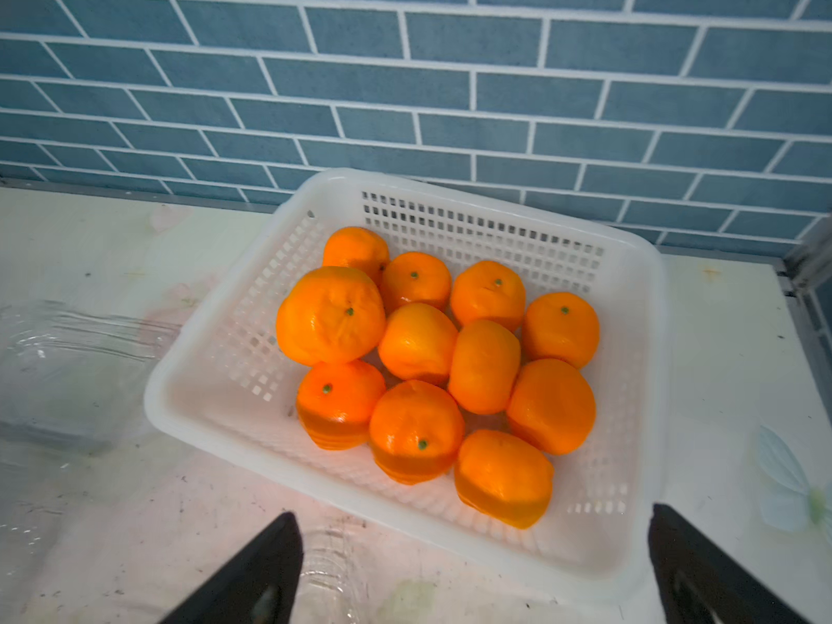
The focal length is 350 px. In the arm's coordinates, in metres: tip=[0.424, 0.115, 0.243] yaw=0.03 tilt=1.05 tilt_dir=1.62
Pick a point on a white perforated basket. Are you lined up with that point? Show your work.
White perforated basket: at (480, 226)
Where the gripper would land, going straight down: (470, 547)
Offset right in the image ≈ 0.010 m
Offset up in the image ≈ 0.260 m
Image right, in the arm's axes = (cos(yaw), sin(yaw)) = (cos(0.03), sin(0.03)) = (1.000, 0.030)
Image up, in the arm's axes = (-sin(yaw), cos(yaw)) = (-0.030, 1.000)
Move = offset right × image right + offset up × image up = 0.010 × (1.000, 0.030) + 0.260 × (-0.030, 1.000) = (0.002, 0.260) m
Goal = tip + move = (0.424, 0.115) + (0.002, 0.260) = (0.426, 0.375) m
Distance to move = √(0.002² + 0.260²) = 0.260 m
Lined up (within 0.02 m)? 0.260 ≥ 0.02, so no
